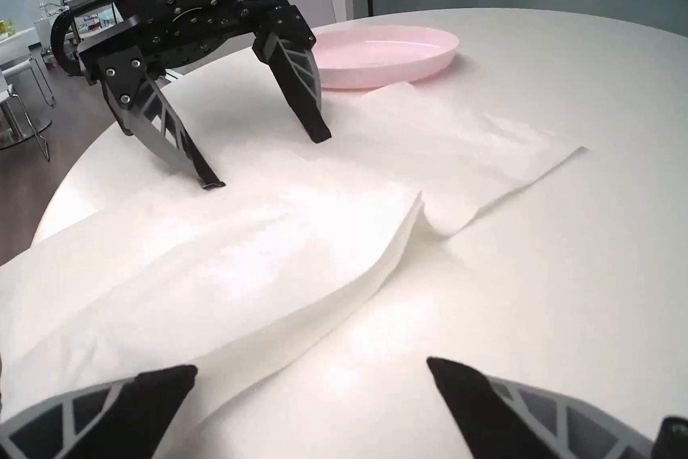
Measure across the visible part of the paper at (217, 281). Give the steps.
Physical span ≈ 20.1 cm
Edge pixels: (1, 392), (405, 186)
Span in pixels = √((405 − 1)² + (392 − 186)²) = 453 px
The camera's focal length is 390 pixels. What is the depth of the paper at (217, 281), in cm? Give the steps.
Distance from the camera = focal length × physical span ÷ span in pixels = 390 × 20.1 ÷ 453 = 17.3 cm
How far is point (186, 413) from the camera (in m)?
0.121
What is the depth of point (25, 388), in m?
0.129
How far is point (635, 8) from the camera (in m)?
0.612
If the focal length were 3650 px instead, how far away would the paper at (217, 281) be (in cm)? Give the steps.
Distance from the camera = focal length × physical span ÷ span in pixels = 3650 × 20.1 ÷ 453 = 162.0 cm
